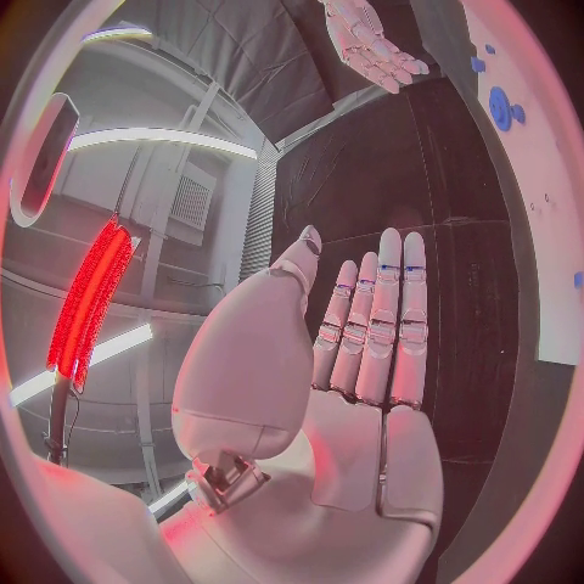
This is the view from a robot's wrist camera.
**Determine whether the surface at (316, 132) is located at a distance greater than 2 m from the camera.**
No.

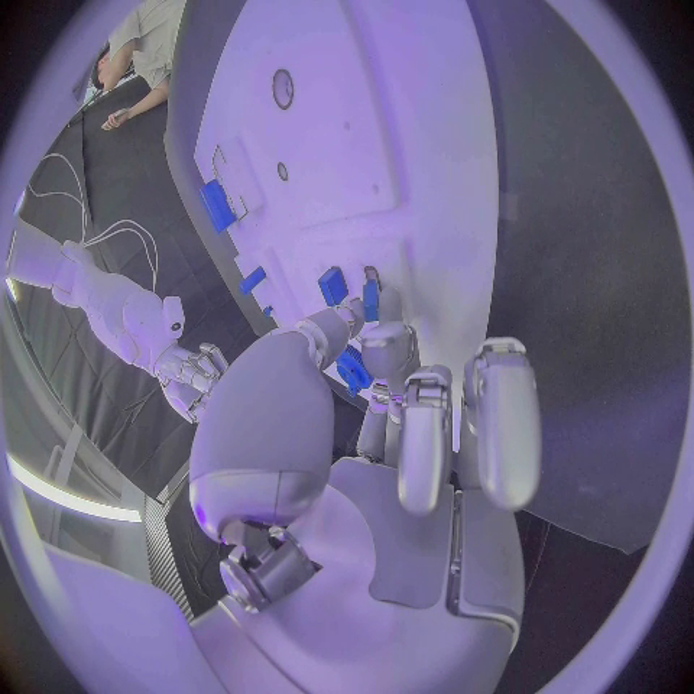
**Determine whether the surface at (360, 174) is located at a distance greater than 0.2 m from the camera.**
No.

